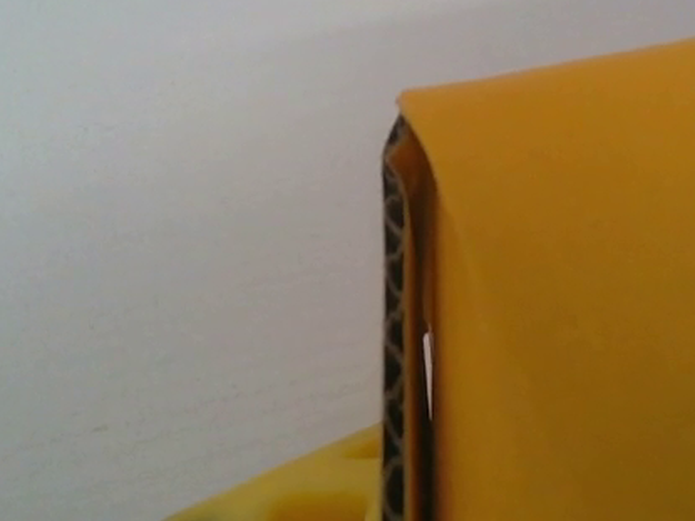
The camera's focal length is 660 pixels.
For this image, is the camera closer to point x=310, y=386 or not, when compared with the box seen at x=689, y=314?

No

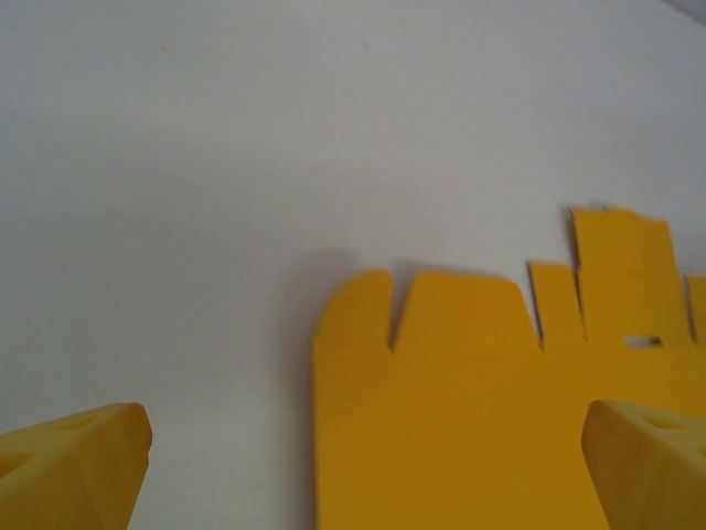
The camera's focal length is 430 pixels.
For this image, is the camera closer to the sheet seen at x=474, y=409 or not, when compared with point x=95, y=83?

No

